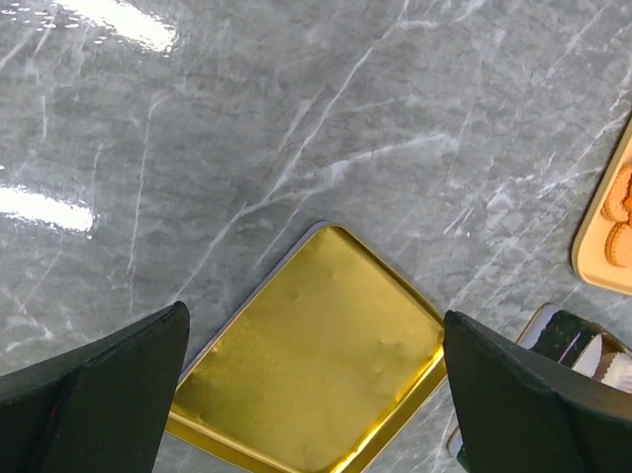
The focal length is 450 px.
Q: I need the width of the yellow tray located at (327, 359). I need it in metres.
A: approx. 0.179 metres
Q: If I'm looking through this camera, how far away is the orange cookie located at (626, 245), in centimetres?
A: approx. 39.4 centimetres
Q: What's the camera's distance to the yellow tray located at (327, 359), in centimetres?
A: approx. 33.0 centimetres
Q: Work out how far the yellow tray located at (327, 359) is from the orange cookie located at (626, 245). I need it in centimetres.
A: approx. 28.7 centimetres
